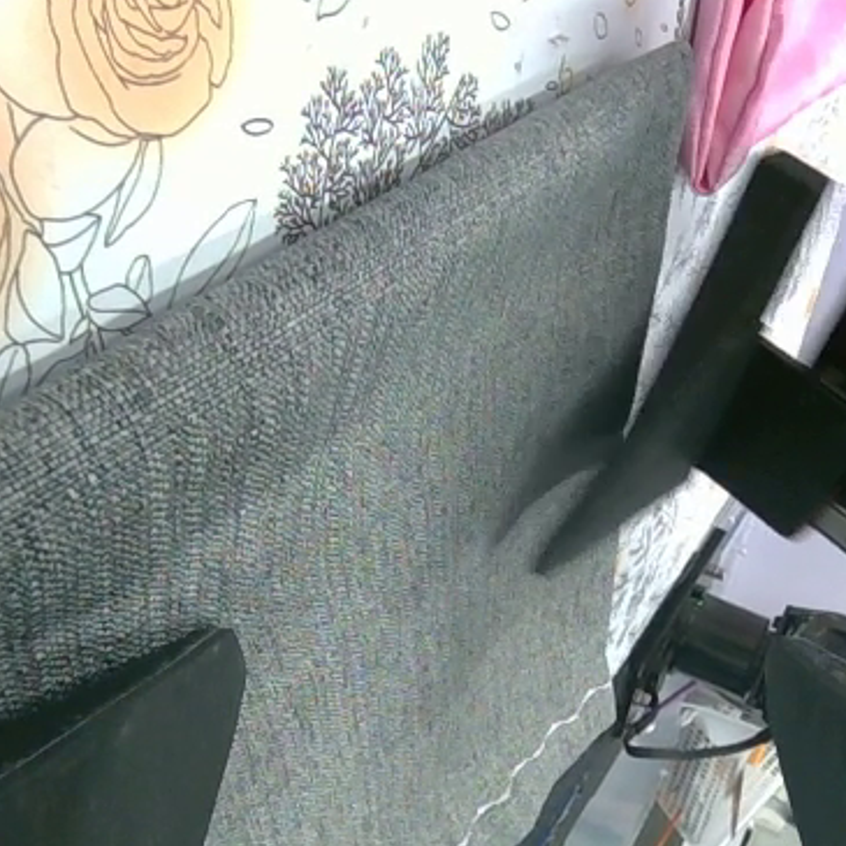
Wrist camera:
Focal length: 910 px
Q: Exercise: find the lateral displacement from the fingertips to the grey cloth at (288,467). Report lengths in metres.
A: 0.034 metres left
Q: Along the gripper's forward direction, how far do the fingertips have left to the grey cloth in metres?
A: 0.022 metres
